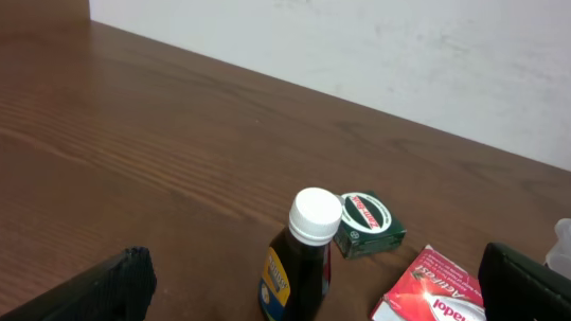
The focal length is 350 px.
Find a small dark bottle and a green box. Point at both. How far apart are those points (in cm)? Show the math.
Small dark bottle: at (296, 273), depth ≈ 20.8 cm
Green box: at (371, 233), depth ≈ 31.4 cm
Difference in the image plane ≈ 6.5 cm
Depth difference = 31.4 - 20.8 = 10.6 cm
Straight-line distance = √(difference in the image plane² + depth difference²) = √(6.5² + 10.6²) = 12.4 cm
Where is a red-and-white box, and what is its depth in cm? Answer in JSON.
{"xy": [431, 302], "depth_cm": 25.5}
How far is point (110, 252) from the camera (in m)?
0.267
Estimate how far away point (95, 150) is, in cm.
35.8
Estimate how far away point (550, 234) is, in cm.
42.5
